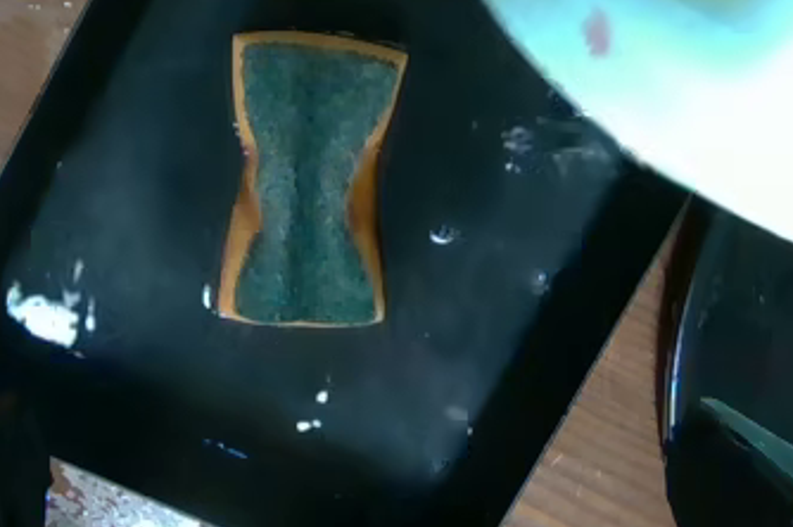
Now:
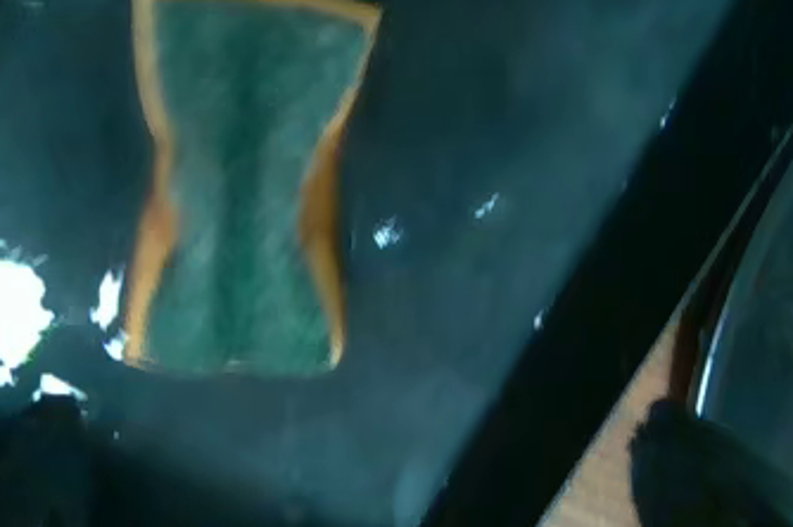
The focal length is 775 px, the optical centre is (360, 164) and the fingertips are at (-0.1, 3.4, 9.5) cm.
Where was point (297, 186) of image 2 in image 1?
[347, 181]
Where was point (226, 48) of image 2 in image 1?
[297, 81]
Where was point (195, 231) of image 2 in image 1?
[274, 217]
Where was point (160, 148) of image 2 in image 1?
[248, 157]
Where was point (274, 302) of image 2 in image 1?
[332, 269]
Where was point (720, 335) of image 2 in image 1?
[688, 314]
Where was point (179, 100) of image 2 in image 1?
[263, 119]
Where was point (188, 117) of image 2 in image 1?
[269, 131]
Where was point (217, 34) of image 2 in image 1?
[291, 70]
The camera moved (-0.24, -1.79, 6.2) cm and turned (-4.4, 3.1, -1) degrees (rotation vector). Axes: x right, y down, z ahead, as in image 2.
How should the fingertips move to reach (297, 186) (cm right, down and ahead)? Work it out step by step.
Same point in image 1: (347, 181)
Lens distortion: small
Without the rotation = (347, 181) rotated by (4.4, -3.1, 1) degrees = (305, 121)
Parallax in y = 121 - 186 = -65 px
Pixels from centre = 121 - 164 = -43 px
Depth = (focal length · move down - pixels from centre · move ahead) / parallax = (775 · (-1.79) - (-43) · 6.2) / (-65) = (-1387.25 - (-266.6)) / (-65) = -1120.65 / (-65) = 17.2 cm
Right of the camera = (x - centre x) · depth / focal length = (297 - 360) · 17.2 / 775 = -1.4 cm
Down from the camera = (y - centre y) · depth / focal length = (186 - 164) · 17.2 / 775 = 0.5 cm
From the fingertips = (right, down, depth) - fingertips = (-1.4, 0.5, 17.2) - (-0.1, 3.4, 9.5) = (-1.3, -2.9, 7.7) cm
Is that point where the fingertips would close? no
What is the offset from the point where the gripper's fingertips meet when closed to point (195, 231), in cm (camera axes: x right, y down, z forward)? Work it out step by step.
Same point in image 1: (274, 217)
Lens distortion: small
Without the rotation = (274, 217) rotated by (4.4, -3.1, 1) degrees = (231, 156)
Parallax in y = 156 - 231 = -75 px
Pixels from centre = 156 - 164 = -8 px
Depth = (focal length · move down - pixels from centre · move ahead) / parallax = (775 · (-1.79) - (-8) · 6.2) / (-75) = (-1387.25 - (-49.6)) / (-75) = -1337.65 / (-75) = 17.8 cm
Right of the camera = (x - centre x) · depth / focal length = (195 - 360) · 17.8 / 775 = -3.8 cm
Down from the camera = (y - centre y) · depth / focal length = (231 - 164) · 17.8 / 775 = 1.5 cm
From the fingertips = (right, down, depth) - fingertips = (-3.8, 1.5, 17.8) - (-0.1, 3.4, 9.5) = (-3.7, -1.9, 8.3) cm
Is that point where the fingertips would close? no
